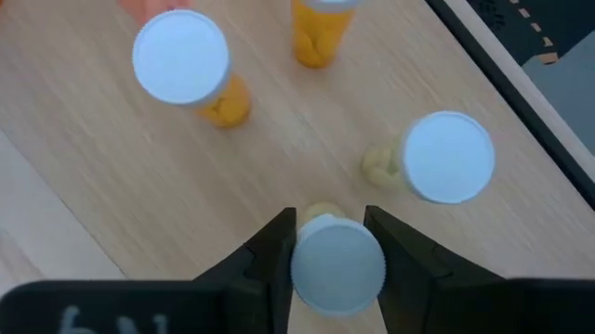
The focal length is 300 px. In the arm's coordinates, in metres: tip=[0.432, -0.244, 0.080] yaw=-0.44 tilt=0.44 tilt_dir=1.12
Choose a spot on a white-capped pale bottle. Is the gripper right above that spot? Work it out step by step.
White-capped pale bottle: pixel (337, 263)
Spot straight below the gripper: (331, 219)
Gap right in the picture: about -0.001 m
Gap up in the picture: about -0.009 m
Picture right, in the arm's axes = (cos(yaw), sin(yaw)) = (cos(-0.44), sin(-0.44)) = (0.905, -0.426)
Picture up, in the arm's axes = (-sin(yaw), cos(yaw)) = (0.426, 0.905)
Move = gap right * picture right + gap up * picture up = -0.001 * (0.905, -0.426) + (-0.009) * (0.426, 0.905) = (-0.005, -0.008) m
New position = tip + move = (0.432, -0.244) + (-0.005, -0.008) = (0.427, -0.252) m
Distance to move = sqrt((-0.005)^2 + (-0.008)^2) = 0.009 m
Lined up (within 0.02 m)? 0.009 < 0.02, so yes
